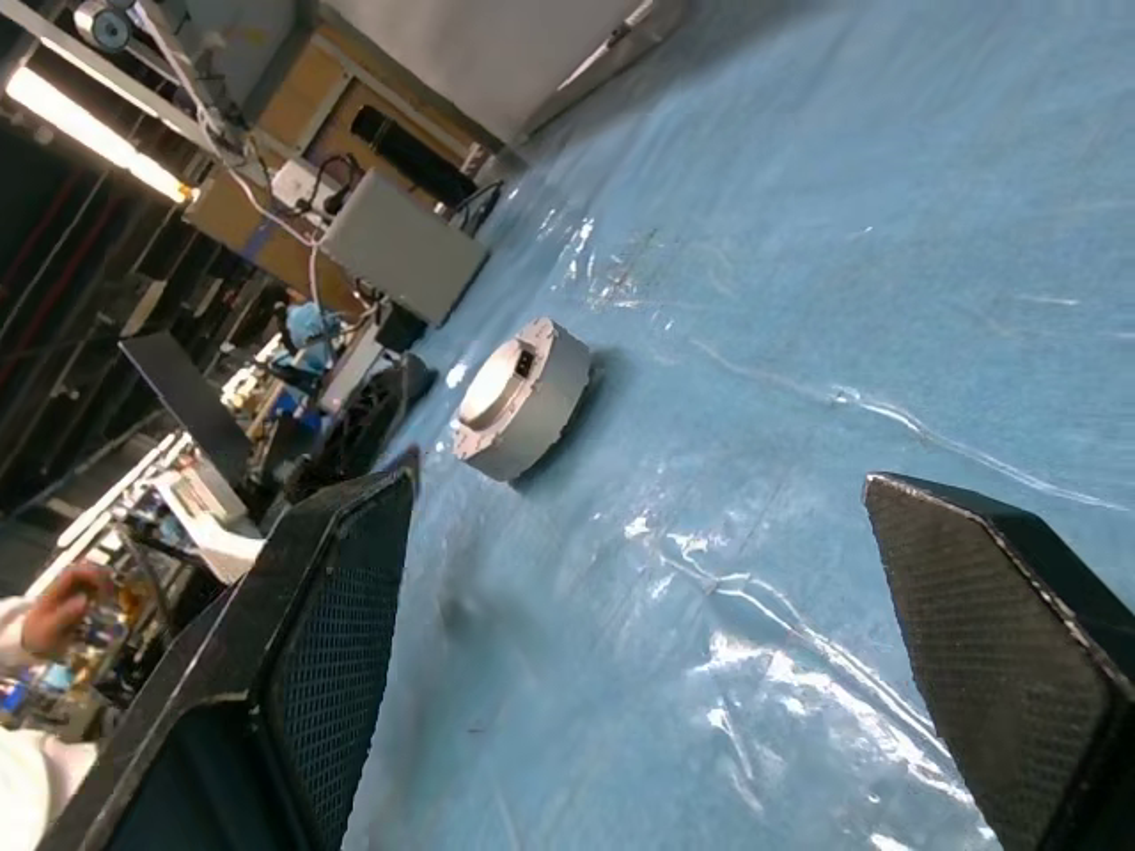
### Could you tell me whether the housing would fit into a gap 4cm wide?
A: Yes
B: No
B

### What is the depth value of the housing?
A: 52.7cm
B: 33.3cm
B

